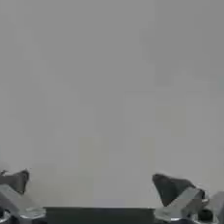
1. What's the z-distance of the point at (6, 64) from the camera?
Around 0.738 metres
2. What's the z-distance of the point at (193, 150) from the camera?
Around 0.707 metres
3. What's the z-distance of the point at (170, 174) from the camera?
Around 0.720 metres
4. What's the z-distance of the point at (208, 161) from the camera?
Around 0.706 metres
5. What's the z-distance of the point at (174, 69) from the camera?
Around 0.691 metres
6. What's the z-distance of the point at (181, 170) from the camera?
Around 0.717 metres
